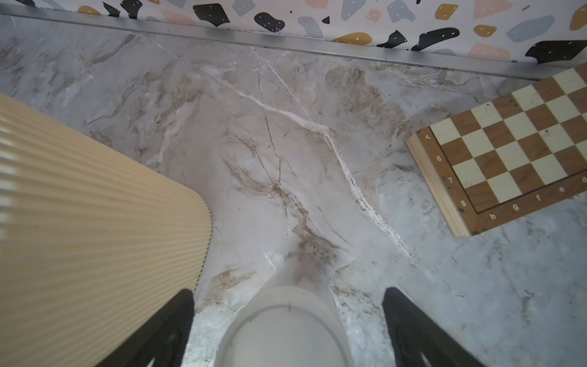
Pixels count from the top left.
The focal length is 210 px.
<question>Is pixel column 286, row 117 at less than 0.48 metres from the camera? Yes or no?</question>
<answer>Yes</answer>
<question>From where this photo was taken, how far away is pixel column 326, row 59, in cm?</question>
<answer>30.8 centimetres, roughly.</answer>
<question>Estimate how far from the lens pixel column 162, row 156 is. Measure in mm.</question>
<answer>Looks like 298 millimetres.</answer>
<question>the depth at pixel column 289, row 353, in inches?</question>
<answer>Around 3.0 inches.</answer>
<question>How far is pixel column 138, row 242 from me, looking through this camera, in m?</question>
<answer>0.143 metres, roughly.</answer>
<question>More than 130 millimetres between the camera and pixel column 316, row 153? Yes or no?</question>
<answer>Yes</answer>
